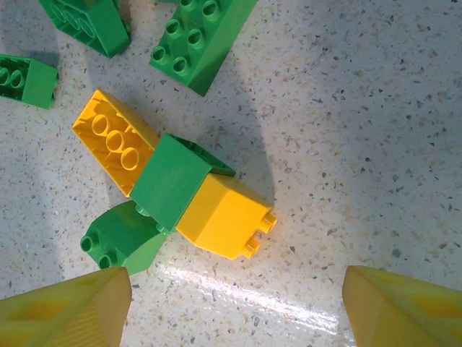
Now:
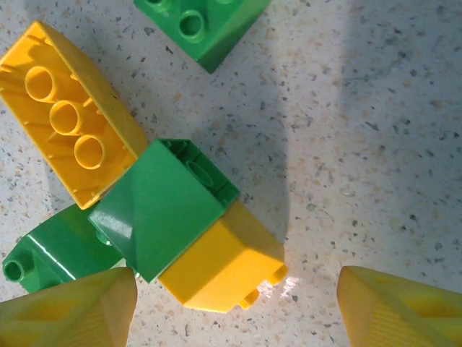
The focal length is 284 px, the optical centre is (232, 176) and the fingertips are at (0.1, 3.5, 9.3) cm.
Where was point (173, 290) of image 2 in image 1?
[186, 233]
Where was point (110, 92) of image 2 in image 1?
[142, 123]
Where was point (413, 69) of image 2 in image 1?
[335, 55]
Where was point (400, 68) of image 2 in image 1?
[326, 57]
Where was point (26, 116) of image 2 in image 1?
[93, 146]
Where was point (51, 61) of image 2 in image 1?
[106, 111]
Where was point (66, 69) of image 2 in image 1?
[114, 112]
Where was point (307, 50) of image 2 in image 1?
[261, 64]
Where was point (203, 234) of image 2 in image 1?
[200, 185]
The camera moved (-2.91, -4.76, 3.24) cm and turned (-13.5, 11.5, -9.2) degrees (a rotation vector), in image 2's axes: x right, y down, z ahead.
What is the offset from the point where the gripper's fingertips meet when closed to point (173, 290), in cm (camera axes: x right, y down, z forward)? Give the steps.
Match in image 1: (186, 233)
Lens distortion: small
With the camera's turn undone = (186, 233) rotated by (13.5, -11.5, 9.2) degrees = (122, 154)
Disparity in y = 154 − 290 = -136 px
Pixels from centre = 154 − 176 = -22 px
Depth = (focal length × move down − pixels from centre × move ahead) ÷ disparity = (284 × (-4.76) − (-22) × 3.24) ÷ (-136) = (-1351.84 − (-71.28)) ÷ (-136) = -1280.56 ÷ (-136) = 9.4 cm
Right of the camera = (x − centre x) × depth ÷ focal length = (173 − 232) × 9.4 ÷ 284 = -2.0 cm
Down from the camera = (y − centre y) × depth ÷ focal length = (290 − 176) × 9.4 ÷ 284 = 3.8 cm
Offset = (right, down, depth) − fingertips = (-2.0, 3.8, 9.4) − (0.1, 3.5, 9.3) = (-2.1, 0.3, 0.1) cm
Between the fingers? maybe
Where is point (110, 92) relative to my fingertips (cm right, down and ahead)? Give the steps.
Match in image 1: (142, 123)
Lens distortion: small
With the camera's turn undone = (142, 123) rotated by (13.5, -11.5, 9.2) degrees = (80, 18)
Disparity in y = 18 − 92 = -74 px
Pixels from centre = 18 − 176 = -158 px
Depth = (focal length × move down − pixels from centre × move ahead) ÷ disparity = (284 × (-4.76) − (-158) × 3.24) ÷ (-74) = (-1351.84 − (-511.92)) ÷ (-74) = -839.92 ÷ (-74) = 11.4 cm
Right of the camera = (x − centre x) × depth ÷ focal length = (110 − 232) × 11.4 ÷ 284 = -4.9 cm
Down from the camera = (y − centre y) × depth ÷ focal length = (92 − 176) × 11.4 ÷ 284 = -3.4 cm
Offset = (right, down, depth) − fingertips = (-4.9, -3.4, 11.4) − (0.1, 3.5, 9.3) = (-5.0, -6.9, 2.1) cm
Between the fingers? no
